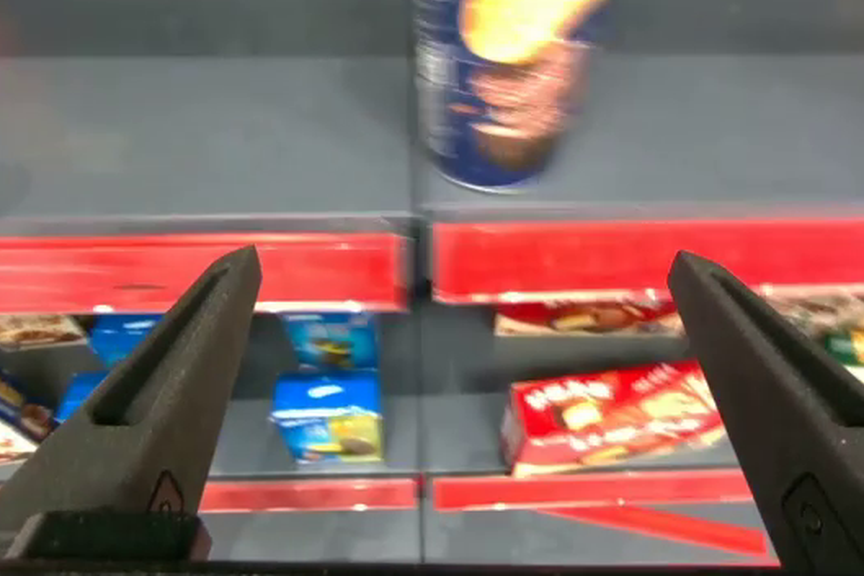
Quick one: is the cracker box near (x=325, y=415) under 0.16 meters wide? Answer yes or no.
yes

What is the distance between the camera and the cracker box near (x=325, y=415) in m? Leave out the unit.
0.473

Along the viewing direction, how far away is the can near (x=503, y=38) in m? Leave out the unit.
0.206

